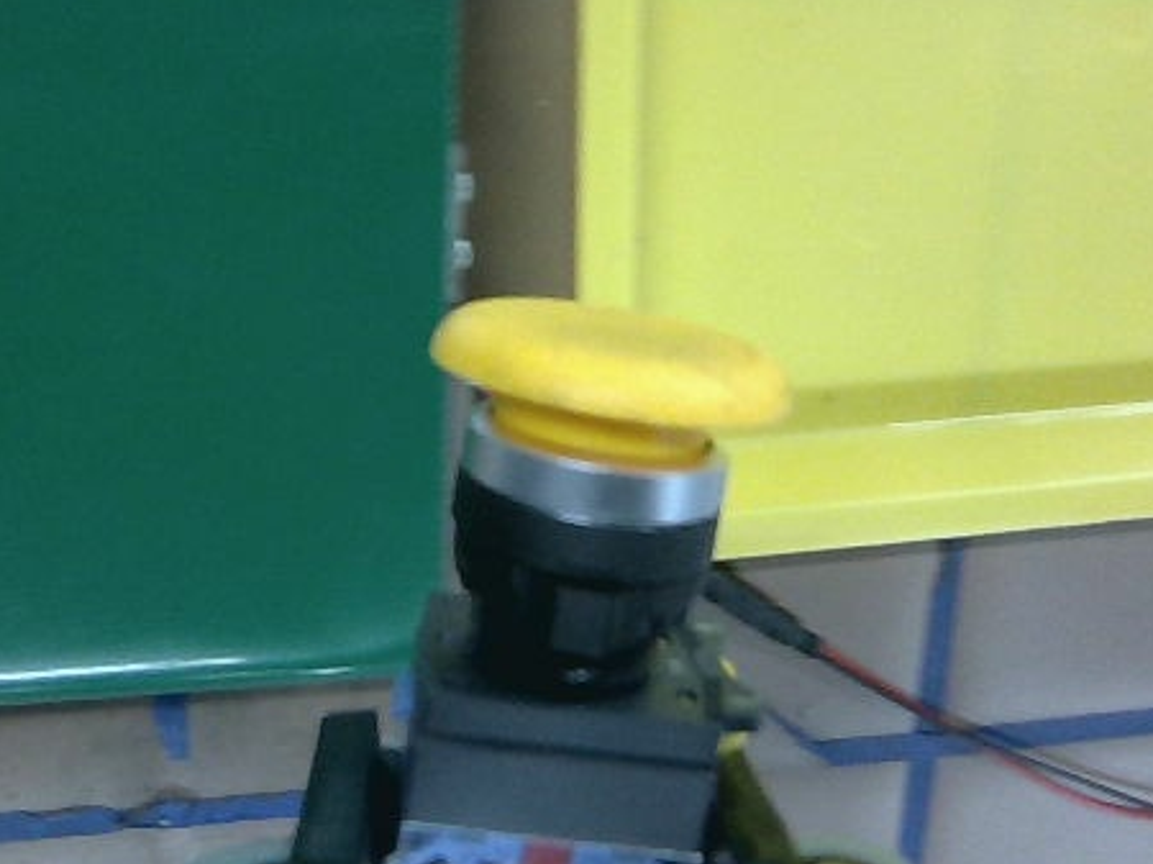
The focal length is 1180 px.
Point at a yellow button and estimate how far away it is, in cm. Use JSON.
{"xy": [588, 380], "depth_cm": 12.9}
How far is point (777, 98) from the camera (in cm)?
31.9
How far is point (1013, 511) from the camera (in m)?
0.34
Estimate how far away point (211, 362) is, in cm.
24.7
